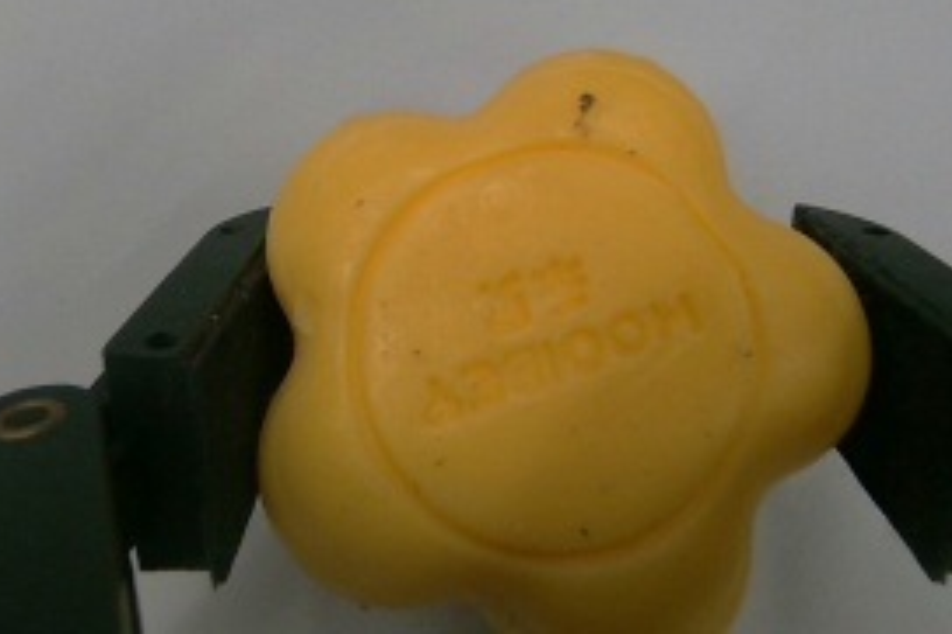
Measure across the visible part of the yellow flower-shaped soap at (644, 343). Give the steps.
Real span: about 5.3 cm
Edge pixels: (299, 343), (866, 343)
Span in the image = 866 - 299 = 567 px
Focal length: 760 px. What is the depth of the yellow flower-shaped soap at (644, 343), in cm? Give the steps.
Depth = focal length * real span / span in the image = 760 * 5.3 / 567 = 7.1 cm
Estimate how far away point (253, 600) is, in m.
0.10
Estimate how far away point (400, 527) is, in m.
0.06
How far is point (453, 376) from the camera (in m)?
0.07
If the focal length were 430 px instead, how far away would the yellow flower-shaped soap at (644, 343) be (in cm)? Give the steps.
Depth = focal length * real span / span in the image = 430 * 5.3 / 567 = 4.0 cm
